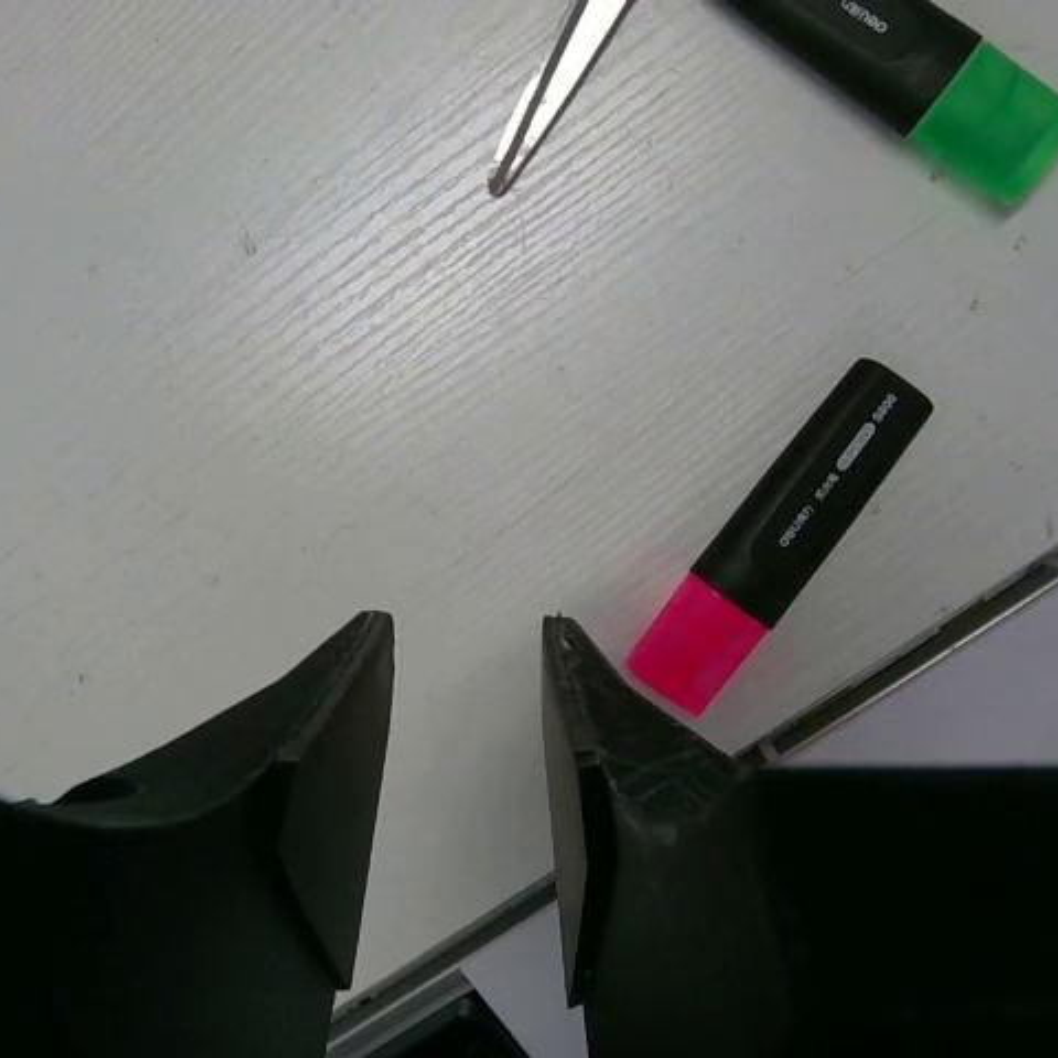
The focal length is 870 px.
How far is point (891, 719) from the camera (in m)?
0.244
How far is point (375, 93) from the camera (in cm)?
23.7
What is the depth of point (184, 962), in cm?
6.3
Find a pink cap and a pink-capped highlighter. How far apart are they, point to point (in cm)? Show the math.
Pink cap: at (699, 640), depth ≈ 23.2 cm
Pink-capped highlighter: at (739, 589), depth ≈ 22.8 cm
Difference across the image ≈ 1.7 cm
Depth difference = 23.2 - 22.8 = 0.4 cm
Straight-line distance = √(difference across the image² + depth difference²) = √(1.7² + 0.4²) = 1.7 cm
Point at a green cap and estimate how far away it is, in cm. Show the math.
Pixel: (999, 126)
Edge pixels: (945, 89), (1052, 166)
Size in the image = √((1052 - 945)² + (166 - 89)²) = 132 px
Physical size ≈ 3.2 cm
Depth = focal length × physical size / size in the image = 870 × 3.2 / 132 = 21.1 cm
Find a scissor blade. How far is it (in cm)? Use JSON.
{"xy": [527, 137], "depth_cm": 23.3}
